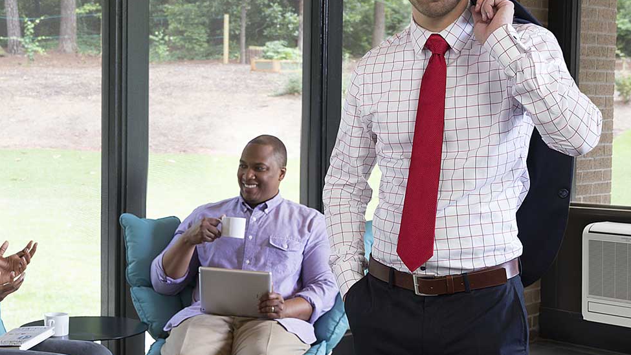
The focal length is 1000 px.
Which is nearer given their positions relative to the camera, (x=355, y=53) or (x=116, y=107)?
(x=116, y=107)

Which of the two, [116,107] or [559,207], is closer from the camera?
[559,207]

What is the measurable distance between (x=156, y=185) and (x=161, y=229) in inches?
16.1

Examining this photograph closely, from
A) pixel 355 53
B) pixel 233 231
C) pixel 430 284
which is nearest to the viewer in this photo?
pixel 430 284

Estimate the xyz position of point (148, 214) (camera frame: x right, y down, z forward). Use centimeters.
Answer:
(-75, 17, 444)

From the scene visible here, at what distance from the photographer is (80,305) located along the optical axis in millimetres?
4241

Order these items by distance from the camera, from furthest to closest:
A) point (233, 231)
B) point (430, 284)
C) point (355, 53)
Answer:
1. point (355, 53)
2. point (233, 231)
3. point (430, 284)

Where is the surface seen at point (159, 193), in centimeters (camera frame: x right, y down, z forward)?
(-70, 7, 447)

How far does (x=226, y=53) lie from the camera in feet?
15.5

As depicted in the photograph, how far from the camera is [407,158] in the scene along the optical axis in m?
2.19

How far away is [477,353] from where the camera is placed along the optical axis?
6.79 feet

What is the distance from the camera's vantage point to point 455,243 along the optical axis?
6.92 feet

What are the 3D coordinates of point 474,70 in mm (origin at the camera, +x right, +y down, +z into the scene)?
(333, -225, 2137)

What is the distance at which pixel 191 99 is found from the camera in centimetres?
458

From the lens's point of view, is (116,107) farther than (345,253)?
Yes

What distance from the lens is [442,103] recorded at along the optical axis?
2129mm

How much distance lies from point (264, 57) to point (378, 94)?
274 cm

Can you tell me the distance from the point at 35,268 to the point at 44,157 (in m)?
0.46

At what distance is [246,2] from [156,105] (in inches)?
28.6

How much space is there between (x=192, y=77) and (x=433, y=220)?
2.65 m

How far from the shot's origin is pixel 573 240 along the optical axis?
6.17m

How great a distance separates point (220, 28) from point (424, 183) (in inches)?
108

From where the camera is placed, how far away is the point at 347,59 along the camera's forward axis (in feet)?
17.4
